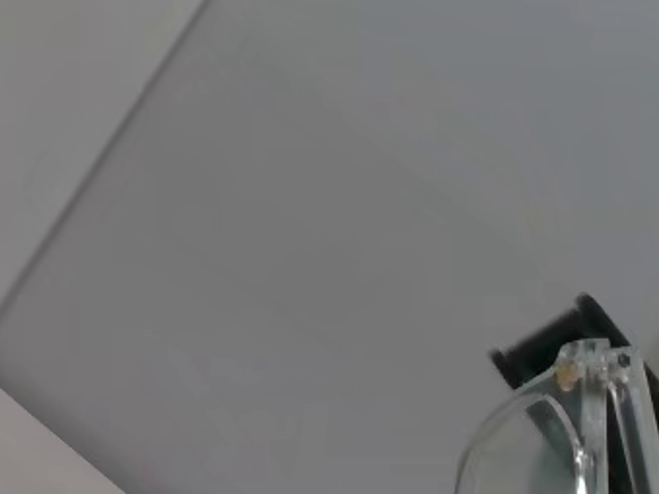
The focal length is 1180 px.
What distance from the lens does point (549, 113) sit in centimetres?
77.3

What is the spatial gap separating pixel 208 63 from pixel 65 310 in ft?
0.66

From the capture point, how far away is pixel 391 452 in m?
0.80

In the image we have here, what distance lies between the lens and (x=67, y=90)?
691mm

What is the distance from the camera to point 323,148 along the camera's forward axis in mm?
789

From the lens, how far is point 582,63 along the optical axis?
2.526 ft

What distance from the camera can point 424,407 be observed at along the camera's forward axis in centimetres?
79.2

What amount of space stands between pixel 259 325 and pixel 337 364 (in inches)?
2.31

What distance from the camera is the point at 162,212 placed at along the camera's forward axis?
0.81 m

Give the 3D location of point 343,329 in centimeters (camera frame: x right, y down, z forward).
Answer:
(0.9, 5.5, 79.6)

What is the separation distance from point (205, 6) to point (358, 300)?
0.729 ft

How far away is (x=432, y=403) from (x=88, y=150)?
283 millimetres

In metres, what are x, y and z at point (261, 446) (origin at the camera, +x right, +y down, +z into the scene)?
(-0.047, 0.136, 0.811)

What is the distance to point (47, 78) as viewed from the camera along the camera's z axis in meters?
0.66

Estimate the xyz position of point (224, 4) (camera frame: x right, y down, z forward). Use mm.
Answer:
(-70, -163, 787)

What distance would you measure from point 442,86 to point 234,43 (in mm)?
142

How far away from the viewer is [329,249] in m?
0.79

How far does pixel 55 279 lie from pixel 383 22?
0.29 metres
